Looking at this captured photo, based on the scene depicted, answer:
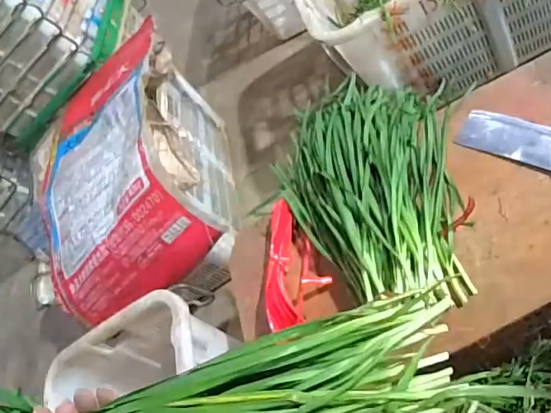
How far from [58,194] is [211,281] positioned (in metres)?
0.455

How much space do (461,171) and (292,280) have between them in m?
0.306

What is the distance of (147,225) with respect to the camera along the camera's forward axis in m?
1.008

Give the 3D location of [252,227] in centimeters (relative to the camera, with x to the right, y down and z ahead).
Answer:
(-4.2, 3.9, 93.9)

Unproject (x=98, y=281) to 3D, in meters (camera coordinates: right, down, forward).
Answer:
(-0.399, 0.151, 1.080)

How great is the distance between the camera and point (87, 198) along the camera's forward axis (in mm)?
1120

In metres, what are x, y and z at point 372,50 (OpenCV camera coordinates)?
(0.182, -0.317, 0.986)

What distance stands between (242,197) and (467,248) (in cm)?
85.3

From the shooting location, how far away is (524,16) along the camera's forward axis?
965 millimetres

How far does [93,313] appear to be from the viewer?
3.789 ft

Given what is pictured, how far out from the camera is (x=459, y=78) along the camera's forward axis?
1.082 meters

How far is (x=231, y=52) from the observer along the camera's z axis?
1887 mm

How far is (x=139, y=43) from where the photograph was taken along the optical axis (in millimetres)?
1443

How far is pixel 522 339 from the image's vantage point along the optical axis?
729 millimetres

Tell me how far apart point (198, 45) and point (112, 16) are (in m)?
0.489

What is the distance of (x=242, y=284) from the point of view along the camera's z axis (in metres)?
0.883

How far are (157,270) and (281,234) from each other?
0.358m
